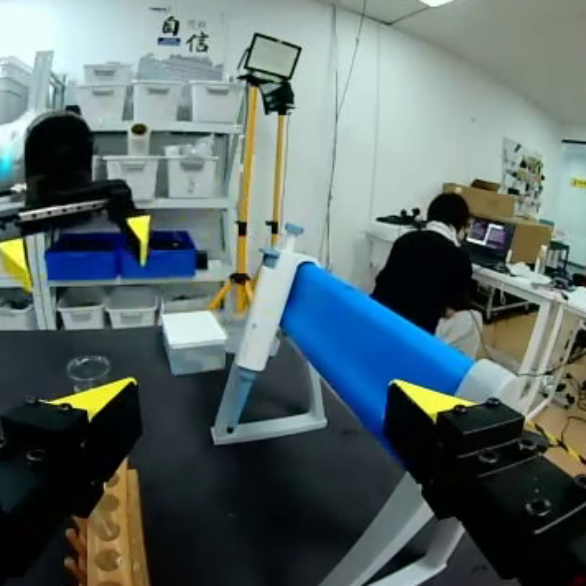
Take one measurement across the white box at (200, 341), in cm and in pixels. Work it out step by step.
Physical size ≈ 10.6 cm
Endpoints: (166, 346), (226, 339)
Apparent size = √((226 - 166)² + (346 - 339)²) = 60 px
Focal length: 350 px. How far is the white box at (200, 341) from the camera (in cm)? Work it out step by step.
Depth = focal length × physical size / apparent size = 350 × 10.6 / 60 = 61.8 cm
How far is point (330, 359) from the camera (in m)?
0.242
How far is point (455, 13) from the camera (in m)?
1.976
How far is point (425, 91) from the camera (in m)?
2.745
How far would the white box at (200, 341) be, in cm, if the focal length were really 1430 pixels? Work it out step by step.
Depth = focal length × physical size / apparent size = 1430 × 10.6 / 60 = 252.6 cm
